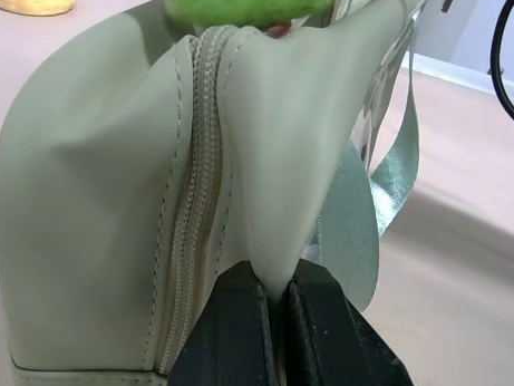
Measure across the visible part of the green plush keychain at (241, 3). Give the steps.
Physical size ≈ 4.2 cm
Edges: (166, 3), (330, 3)
Size in pixels = 330 - 166 = 164 px
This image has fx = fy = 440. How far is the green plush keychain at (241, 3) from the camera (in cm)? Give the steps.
Distance from the camera = focal length × physical size / size in pixels = 440 × 4.2 / 164 = 11.3 cm
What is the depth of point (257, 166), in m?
0.088
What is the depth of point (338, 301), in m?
0.072
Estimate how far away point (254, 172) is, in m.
0.088
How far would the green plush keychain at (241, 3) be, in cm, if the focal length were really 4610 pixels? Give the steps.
Distance from the camera = focal length × physical size / size in pixels = 4610 × 4.2 / 164 = 118.1 cm
